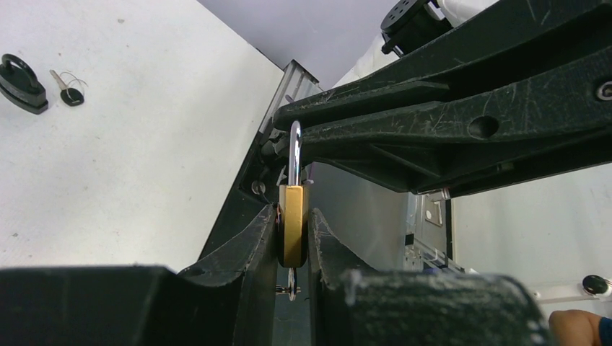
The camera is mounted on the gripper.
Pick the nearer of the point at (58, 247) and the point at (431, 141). The point at (431, 141).
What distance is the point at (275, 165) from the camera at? 63.6 cm.
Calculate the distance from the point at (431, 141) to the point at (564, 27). 5.1 cm.
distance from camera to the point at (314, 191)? 72.0 cm.
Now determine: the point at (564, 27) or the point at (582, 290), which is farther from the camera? The point at (582, 290).
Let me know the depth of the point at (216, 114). 61.9 cm.
